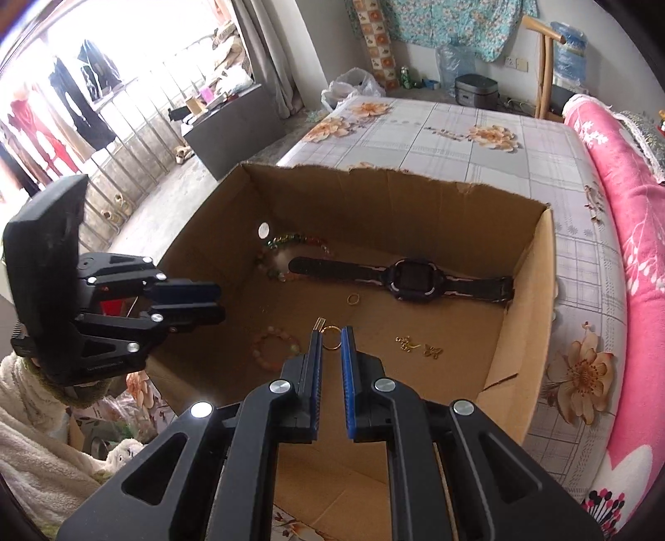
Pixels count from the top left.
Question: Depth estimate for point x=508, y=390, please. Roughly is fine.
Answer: Close to 11cm.

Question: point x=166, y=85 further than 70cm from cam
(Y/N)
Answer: Y.

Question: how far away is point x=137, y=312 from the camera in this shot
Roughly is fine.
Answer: Somewhere near 19cm.

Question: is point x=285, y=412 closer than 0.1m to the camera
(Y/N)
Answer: Y.

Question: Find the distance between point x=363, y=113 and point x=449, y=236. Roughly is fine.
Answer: roughly 42cm

